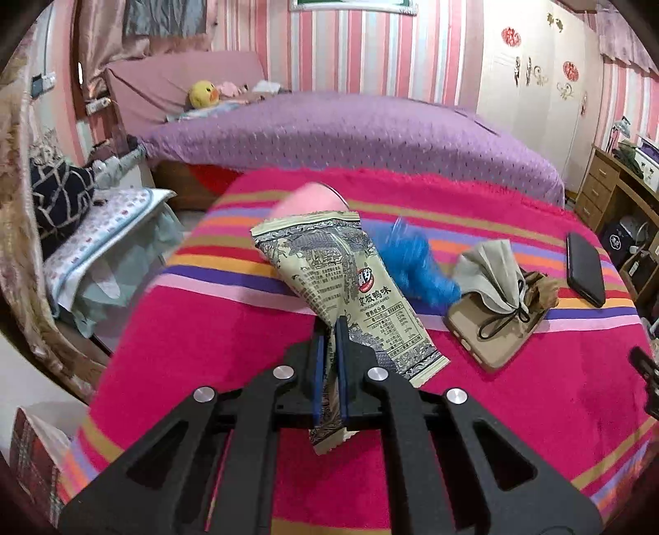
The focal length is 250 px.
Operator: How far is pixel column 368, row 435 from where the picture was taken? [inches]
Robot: About 5.3 inches.
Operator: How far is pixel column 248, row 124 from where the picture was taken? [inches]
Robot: About 36.6 inches.
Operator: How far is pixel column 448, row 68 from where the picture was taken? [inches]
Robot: About 73.3 inches.
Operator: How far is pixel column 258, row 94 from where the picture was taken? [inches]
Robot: About 69.0 inches.
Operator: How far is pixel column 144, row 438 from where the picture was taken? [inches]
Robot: About 1.6 inches.
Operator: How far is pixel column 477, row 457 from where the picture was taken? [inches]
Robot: About 1.5 inches.
